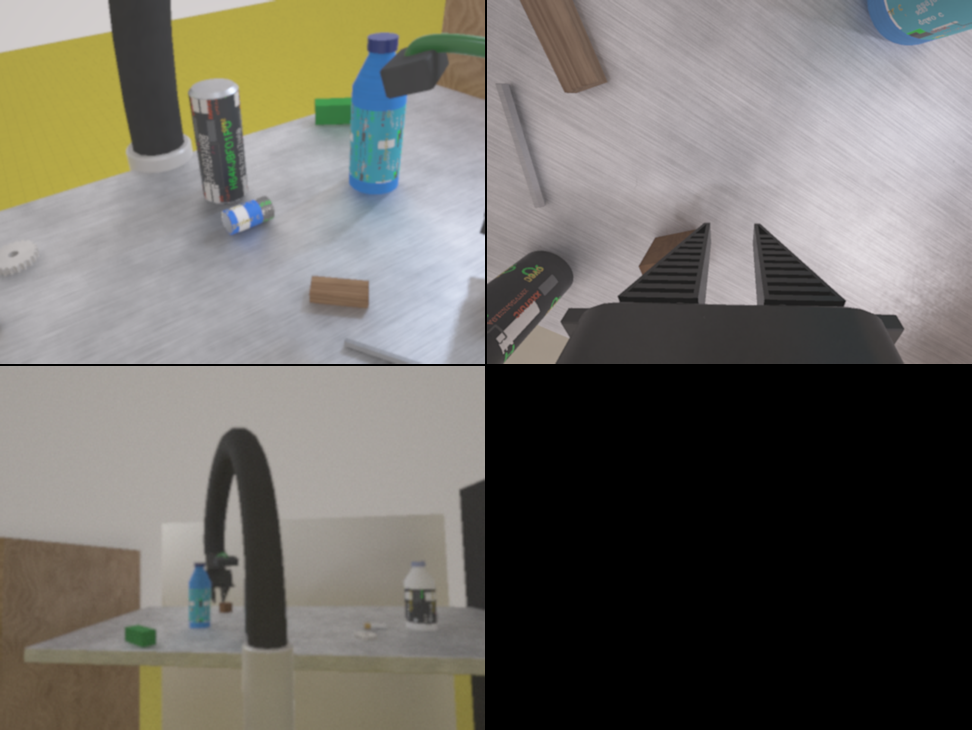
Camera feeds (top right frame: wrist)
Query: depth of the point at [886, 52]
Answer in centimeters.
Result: 13.9 cm
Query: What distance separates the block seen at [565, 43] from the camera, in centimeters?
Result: 13.1 cm
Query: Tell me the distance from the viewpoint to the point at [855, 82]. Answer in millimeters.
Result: 144 mm
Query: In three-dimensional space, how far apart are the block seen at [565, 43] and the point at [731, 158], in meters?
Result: 0.112 m
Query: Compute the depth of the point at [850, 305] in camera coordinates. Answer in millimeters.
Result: 199 mm
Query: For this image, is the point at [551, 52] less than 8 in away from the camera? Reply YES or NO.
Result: YES
